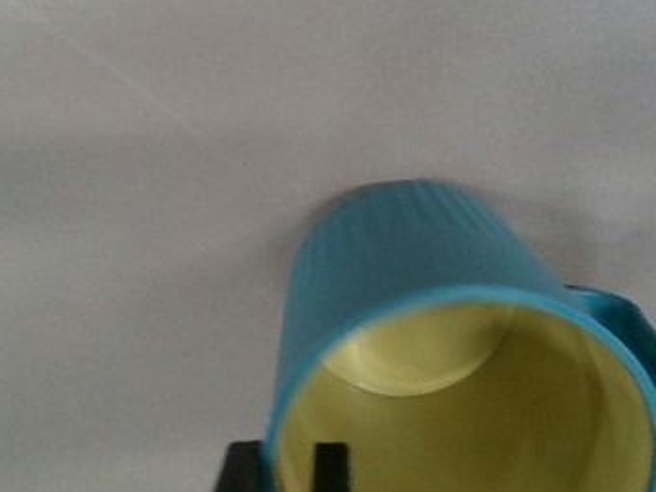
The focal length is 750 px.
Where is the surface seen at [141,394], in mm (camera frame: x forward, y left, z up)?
(260, 64, -51)

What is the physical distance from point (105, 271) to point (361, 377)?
91 mm

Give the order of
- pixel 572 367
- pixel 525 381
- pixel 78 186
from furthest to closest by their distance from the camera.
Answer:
pixel 78 186 → pixel 525 381 → pixel 572 367

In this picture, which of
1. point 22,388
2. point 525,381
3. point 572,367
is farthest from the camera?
point 22,388

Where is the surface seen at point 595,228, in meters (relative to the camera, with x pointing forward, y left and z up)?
(0.225, -0.081, 0.005)

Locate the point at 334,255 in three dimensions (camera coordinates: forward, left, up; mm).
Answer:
(191, -2, -2)

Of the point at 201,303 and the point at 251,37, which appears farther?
the point at 201,303

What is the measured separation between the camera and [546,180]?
22.3cm

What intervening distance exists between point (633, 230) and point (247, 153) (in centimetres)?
12.0

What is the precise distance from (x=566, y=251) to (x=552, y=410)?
0.05m

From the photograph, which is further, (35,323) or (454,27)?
(35,323)

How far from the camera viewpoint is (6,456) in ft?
0.90

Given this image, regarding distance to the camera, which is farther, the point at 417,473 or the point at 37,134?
the point at 37,134

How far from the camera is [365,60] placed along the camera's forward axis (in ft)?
0.72

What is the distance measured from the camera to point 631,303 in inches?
8.63

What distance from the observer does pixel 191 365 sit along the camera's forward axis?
0.835ft

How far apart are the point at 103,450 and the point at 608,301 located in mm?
179

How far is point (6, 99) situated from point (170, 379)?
10.6 cm

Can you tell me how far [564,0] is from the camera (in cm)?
20.7

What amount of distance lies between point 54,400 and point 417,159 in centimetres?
15.2

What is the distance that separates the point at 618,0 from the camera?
205 millimetres

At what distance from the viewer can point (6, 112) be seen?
0.766 ft

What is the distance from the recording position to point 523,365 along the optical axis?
0.22 m
